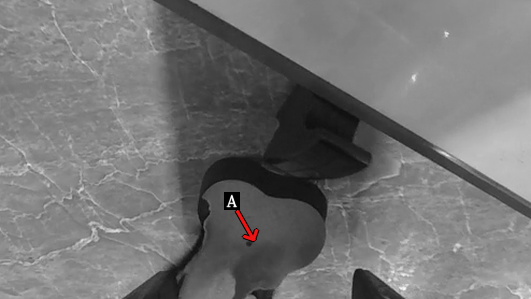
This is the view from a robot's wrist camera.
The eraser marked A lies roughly 25 mm from the fingertips.
